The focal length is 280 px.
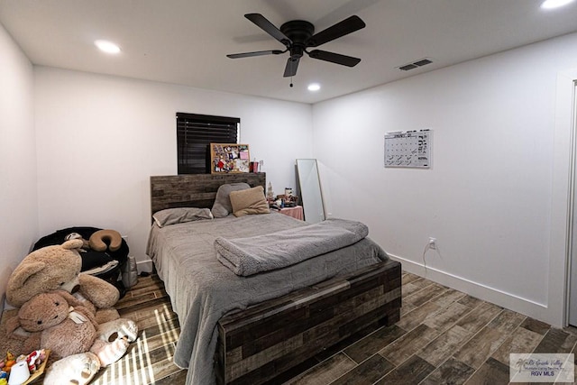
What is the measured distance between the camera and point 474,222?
2.88 m

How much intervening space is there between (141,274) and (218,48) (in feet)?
8.85

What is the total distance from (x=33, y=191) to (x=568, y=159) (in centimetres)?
478

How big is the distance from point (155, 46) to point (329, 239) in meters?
2.18

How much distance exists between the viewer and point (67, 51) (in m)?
2.51

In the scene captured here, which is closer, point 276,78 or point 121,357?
point 121,357

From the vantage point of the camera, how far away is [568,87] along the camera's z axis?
7.34 ft

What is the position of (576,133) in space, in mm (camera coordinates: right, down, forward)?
(2296, -467, 2254)

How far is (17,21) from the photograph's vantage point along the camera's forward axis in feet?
6.48

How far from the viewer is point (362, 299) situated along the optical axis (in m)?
2.12

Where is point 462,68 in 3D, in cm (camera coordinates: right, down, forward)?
(177, -126, 288)

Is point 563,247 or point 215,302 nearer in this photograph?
point 215,302

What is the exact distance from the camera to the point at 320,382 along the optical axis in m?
1.78

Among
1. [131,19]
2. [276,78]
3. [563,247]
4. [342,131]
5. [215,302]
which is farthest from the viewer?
[342,131]

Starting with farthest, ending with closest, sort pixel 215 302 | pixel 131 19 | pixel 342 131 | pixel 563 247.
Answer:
1. pixel 342 131
2. pixel 563 247
3. pixel 131 19
4. pixel 215 302

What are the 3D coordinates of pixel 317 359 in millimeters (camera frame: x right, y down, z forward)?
(206, 1173, 1989)

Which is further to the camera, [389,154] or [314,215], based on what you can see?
[314,215]

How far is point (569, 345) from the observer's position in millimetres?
2115

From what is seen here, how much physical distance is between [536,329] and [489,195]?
1.18 meters

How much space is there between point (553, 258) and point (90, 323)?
371 cm

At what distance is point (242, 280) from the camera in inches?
68.2

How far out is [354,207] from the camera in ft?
13.9

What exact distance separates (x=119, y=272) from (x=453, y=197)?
11.9ft
